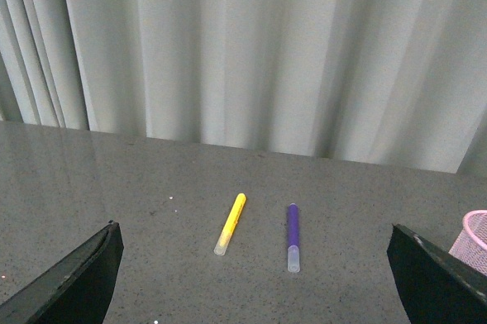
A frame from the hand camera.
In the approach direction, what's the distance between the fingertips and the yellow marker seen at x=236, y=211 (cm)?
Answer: Looks like 33.4 centimeters.
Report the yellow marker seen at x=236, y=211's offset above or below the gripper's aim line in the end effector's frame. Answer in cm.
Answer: For the arm to point straight at the yellow marker seen at x=236, y=211, its up/down shift in the gripper frame is 24.5 centimeters down.
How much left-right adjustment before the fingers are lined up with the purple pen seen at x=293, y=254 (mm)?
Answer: For the purple pen seen at x=293, y=254: 87 millimeters right.
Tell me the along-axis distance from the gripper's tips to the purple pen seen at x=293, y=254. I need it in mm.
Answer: 252 millimeters in the pointing direction.
